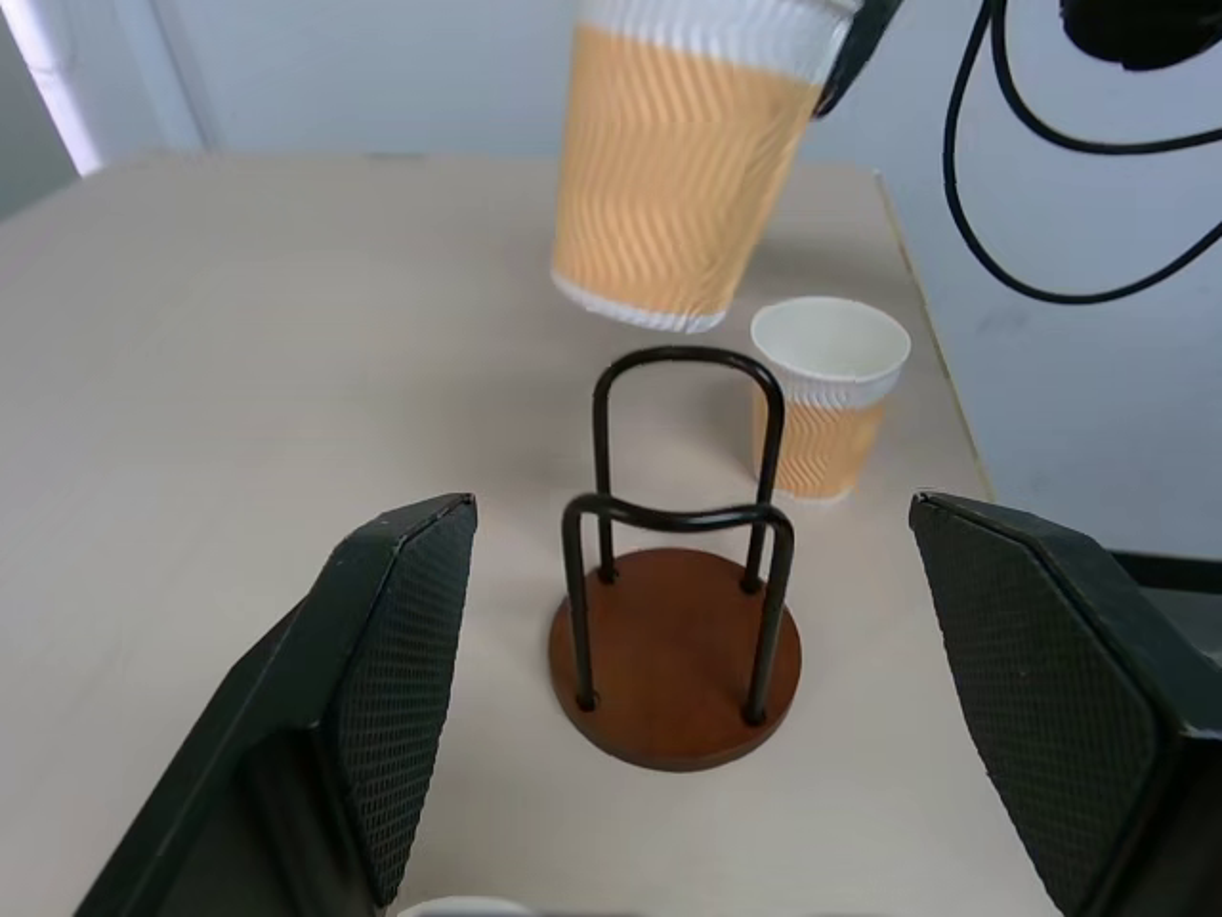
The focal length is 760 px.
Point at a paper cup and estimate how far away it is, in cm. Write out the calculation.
Position in the image: (837, 352)
Endpoints: (831, 298), (831, 499)
Apparent span = 499 - 298 = 201 px
True span ≈ 9.9 cm
Depth = focal length · true span / apparent span = 760 · 9.9 / 201 = 37.4 cm
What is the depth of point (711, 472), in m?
0.40
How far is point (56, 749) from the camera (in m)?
0.29
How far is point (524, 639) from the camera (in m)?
0.32
